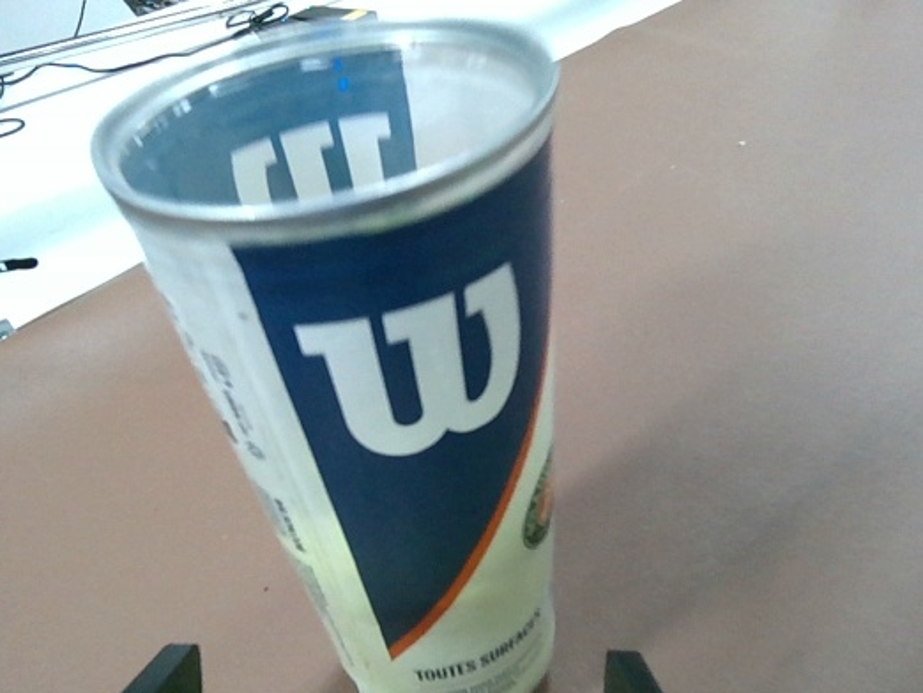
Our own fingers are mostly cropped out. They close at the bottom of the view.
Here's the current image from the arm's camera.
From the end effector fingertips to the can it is 0.098 m.
